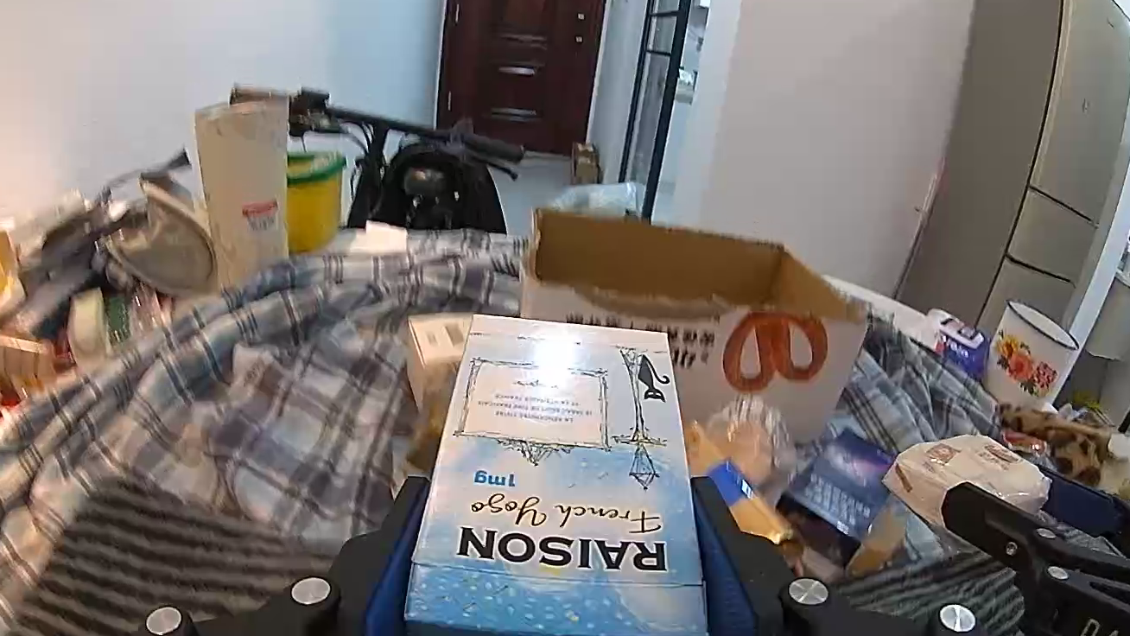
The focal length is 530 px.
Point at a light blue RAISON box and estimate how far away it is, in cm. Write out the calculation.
Location: (561, 476)
Edges: (434, 469), (690, 494)
Apparent size = sqrt((690 - 434)^2 + (494 - 469)^2) = 257 px
True size ≈ 5.3 cm
Distance from the camera = focal length * true size / apparent size = 530 * 5.3 / 257 = 10.9 cm
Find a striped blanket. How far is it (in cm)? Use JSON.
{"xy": [155, 597], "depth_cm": 12.9}
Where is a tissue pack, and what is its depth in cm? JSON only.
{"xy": [962, 467], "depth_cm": 16.4}
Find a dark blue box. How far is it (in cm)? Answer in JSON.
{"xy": [846, 472], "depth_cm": 25.9}
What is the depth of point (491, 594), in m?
0.09
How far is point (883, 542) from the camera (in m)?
0.25
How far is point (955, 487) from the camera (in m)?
0.15
